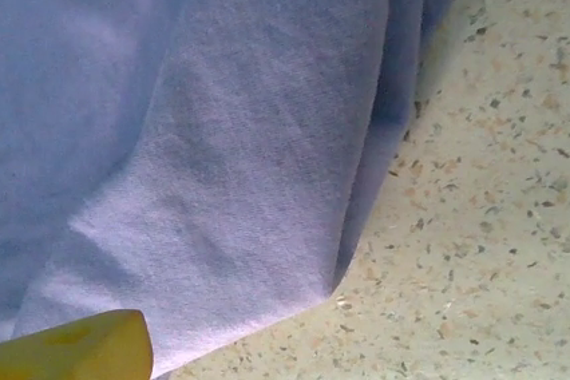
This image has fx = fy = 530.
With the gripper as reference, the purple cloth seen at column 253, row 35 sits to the left.
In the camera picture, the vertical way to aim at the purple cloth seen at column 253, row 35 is up.
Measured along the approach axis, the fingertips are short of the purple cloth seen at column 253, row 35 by 6 cm.
